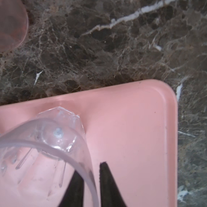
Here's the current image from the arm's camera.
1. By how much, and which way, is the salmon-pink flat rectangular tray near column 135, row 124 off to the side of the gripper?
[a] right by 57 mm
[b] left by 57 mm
[a] right by 57 mm
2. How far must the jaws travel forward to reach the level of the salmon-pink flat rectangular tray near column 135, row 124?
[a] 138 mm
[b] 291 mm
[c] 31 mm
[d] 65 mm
[d] 65 mm
